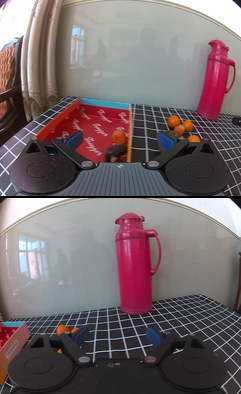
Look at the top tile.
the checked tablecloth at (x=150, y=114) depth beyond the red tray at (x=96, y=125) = 10 centimetres
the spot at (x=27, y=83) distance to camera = 42 centimetres
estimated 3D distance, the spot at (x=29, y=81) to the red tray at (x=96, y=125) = 43 centimetres
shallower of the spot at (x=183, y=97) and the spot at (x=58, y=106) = The spot at (x=58, y=106)
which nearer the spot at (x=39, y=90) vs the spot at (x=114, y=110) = The spot at (x=114, y=110)
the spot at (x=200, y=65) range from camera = 45 centimetres
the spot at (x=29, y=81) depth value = 41 centimetres
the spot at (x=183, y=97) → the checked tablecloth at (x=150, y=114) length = 24 centimetres
